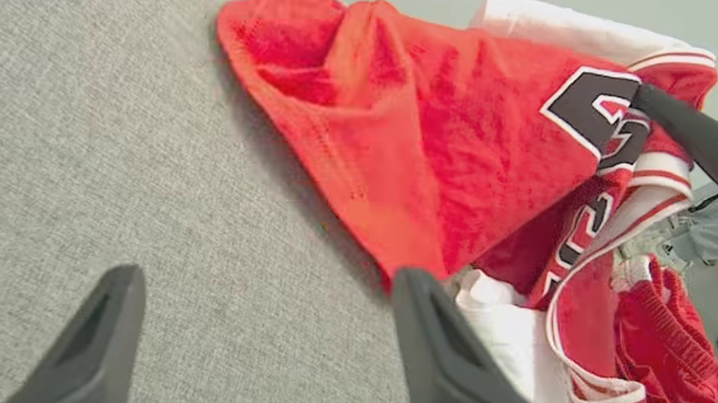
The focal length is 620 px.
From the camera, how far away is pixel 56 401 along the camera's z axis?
0.07 meters

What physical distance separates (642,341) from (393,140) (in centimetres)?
27.0

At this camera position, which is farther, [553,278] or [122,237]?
[553,278]

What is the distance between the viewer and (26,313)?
15.4 cm

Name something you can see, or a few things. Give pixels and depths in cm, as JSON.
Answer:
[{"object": "garment", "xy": [449, 134], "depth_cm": 31.2}]

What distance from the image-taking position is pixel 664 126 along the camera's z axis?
32.3cm

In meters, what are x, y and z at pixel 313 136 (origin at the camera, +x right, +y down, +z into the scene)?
(-0.018, -0.026, 0.257)

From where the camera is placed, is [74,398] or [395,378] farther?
[395,378]

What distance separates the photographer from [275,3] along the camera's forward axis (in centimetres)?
28.6

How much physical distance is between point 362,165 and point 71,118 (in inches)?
4.82

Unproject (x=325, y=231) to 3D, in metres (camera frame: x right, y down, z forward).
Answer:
(-0.014, 0.013, 0.262)

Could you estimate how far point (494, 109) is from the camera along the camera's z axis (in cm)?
31.4

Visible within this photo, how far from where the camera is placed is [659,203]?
12.41 inches

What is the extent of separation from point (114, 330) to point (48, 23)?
0.539 ft

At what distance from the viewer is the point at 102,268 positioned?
17.6 cm

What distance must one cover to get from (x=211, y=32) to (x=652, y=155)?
21.4 cm

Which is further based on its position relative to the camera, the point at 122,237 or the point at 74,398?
the point at 122,237

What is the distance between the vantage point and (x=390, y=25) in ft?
0.97
